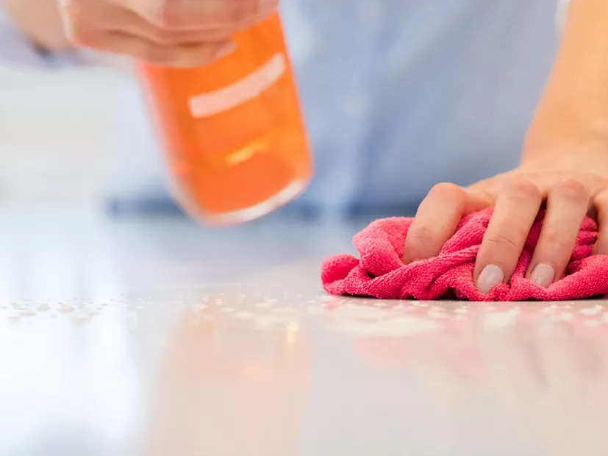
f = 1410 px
How wide does the plastic bottle body measure in centimetres? A rough figure will do. Leave out the unit. -> 8
Which object lies further away from the lens, the crumpled microfiber cloth at pixel (465, 248) or the plastic bottle body? -> plastic bottle body
Taking depth into account, what's the distance between the crumpled microfiber cloth at pixel (465, 248) and the plastic bottle body at pixel (232, 129) in centimetres? A rough figure will do. Leave out the unit. -> 18
